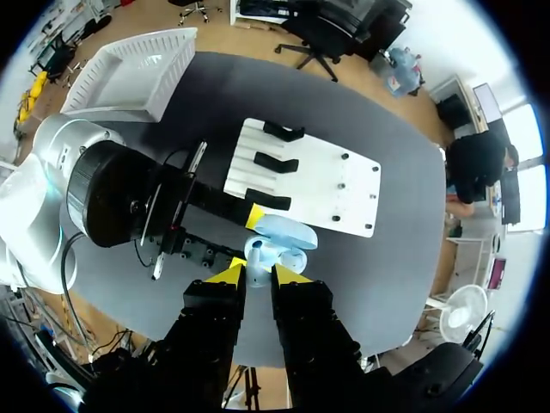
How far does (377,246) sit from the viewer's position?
324 millimetres

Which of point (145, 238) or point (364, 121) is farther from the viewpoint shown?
point (364, 121)

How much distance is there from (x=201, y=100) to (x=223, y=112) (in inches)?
2.22

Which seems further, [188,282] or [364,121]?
[364,121]

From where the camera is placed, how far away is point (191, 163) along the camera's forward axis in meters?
0.14

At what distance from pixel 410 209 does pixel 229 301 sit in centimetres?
47.0

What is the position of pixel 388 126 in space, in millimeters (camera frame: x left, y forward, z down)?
(-318, 359, -188)

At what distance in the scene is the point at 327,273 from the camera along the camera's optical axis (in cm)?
30.5

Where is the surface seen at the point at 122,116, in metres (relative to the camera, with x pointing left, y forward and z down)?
(0.286, 0.252, -0.168)

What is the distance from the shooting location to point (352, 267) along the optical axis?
0.31 meters

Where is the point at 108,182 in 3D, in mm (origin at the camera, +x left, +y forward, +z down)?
(84, 71, -10)

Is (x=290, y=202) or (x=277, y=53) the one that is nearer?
(x=290, y=202)

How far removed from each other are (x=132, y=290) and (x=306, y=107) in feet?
1.67

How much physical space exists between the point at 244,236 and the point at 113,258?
27.6 cm

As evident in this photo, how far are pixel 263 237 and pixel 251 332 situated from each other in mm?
265

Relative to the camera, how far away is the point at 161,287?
0.868 feet

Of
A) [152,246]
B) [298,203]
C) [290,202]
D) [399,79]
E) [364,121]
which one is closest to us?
[152,246]

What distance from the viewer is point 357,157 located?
32.8 cm

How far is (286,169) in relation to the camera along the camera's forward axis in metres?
0.28

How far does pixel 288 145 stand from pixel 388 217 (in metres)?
0.27

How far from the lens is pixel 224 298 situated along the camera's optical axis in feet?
0.21

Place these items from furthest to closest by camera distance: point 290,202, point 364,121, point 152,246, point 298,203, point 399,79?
point 399,79, point 364,121, point 298,203, point 290,202, point 152,246

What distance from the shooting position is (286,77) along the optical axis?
0.34 m
